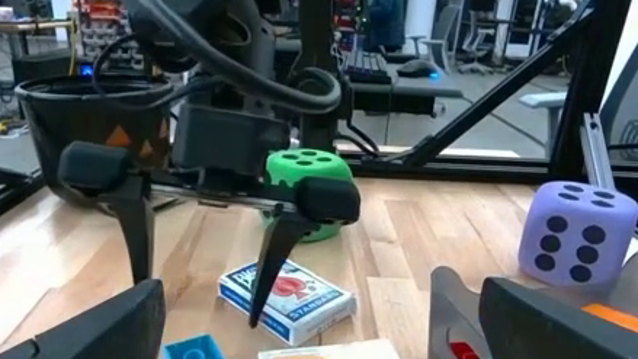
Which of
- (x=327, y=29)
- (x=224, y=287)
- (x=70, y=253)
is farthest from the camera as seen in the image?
(x=327, y=29)

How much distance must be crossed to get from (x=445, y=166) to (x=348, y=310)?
0.398 meters

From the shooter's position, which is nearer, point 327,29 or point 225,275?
point 225,275

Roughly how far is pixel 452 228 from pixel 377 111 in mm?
651

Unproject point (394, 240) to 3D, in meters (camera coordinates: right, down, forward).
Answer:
(0.081, 0.067, 0.520)

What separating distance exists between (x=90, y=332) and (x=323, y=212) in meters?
0.228

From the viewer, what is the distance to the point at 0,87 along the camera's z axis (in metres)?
3.977

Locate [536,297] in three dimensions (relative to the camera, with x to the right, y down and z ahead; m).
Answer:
(0.042, 0.023, 0.092)

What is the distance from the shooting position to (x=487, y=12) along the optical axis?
4.678 m

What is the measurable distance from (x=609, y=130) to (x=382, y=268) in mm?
1740

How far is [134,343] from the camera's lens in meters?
0.085

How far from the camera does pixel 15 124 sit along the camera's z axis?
3.564 metres

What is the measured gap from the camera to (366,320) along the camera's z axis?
37.9 cm

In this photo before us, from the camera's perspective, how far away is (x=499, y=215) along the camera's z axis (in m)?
0.604

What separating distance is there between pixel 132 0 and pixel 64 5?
5302mm

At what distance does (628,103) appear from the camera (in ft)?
5.943

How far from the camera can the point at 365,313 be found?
1.273ft

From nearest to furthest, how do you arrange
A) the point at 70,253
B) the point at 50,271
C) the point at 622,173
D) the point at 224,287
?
the point at 224,287 → the point at 50,271 → the point at 70,253 → the point at 622,173

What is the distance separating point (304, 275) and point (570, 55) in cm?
51.7

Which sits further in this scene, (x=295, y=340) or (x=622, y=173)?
(x=622, y=173)

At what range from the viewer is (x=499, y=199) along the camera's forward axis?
0.654 metres

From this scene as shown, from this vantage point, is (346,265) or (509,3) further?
(509,3)

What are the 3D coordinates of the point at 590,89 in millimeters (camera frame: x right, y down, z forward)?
(371, -122, 683)
